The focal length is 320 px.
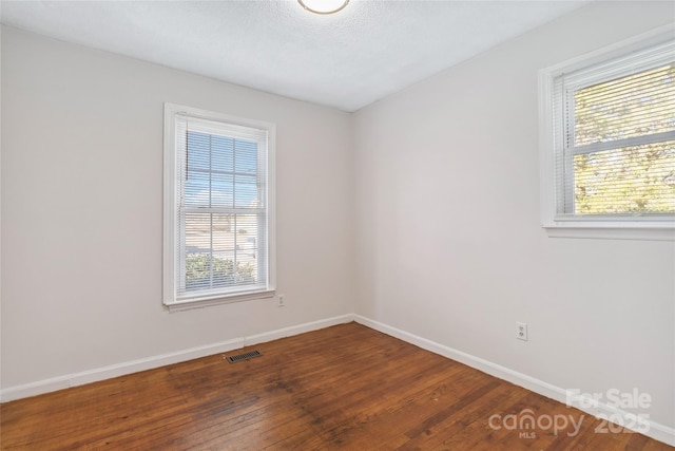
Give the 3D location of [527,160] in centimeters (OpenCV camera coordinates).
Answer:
(139, -48, 230)

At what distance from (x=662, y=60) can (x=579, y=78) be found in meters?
0.39

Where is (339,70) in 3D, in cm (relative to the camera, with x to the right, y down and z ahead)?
(1, -140, 286)

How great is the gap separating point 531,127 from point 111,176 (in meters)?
3.24

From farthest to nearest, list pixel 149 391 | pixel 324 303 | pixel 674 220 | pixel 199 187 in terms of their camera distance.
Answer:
pixel 324 303
pixel 199 187
pixel 149 391
pixel 674 220

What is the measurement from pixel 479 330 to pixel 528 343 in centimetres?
38

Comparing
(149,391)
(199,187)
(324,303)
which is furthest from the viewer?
(324,303)

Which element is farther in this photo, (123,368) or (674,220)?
(123,368)

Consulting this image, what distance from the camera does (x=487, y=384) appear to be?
7.73ft

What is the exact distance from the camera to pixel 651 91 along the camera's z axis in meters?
1.82

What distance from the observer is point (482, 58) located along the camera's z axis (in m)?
2.60

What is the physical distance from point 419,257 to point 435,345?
2.75ft

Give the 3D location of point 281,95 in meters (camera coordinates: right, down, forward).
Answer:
(-0.61, -1.40, 3.40)

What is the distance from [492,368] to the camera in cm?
251

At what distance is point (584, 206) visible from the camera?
81.7 inches

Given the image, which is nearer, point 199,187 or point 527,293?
point 527,293

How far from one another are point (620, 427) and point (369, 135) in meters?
3.19

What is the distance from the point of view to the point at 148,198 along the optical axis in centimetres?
269

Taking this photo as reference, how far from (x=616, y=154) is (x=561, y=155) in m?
0.28

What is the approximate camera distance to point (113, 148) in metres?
2.54

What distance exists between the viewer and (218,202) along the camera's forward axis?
3.05 meters

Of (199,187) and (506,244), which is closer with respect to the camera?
(506,244)

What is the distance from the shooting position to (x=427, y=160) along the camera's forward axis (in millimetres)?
3047
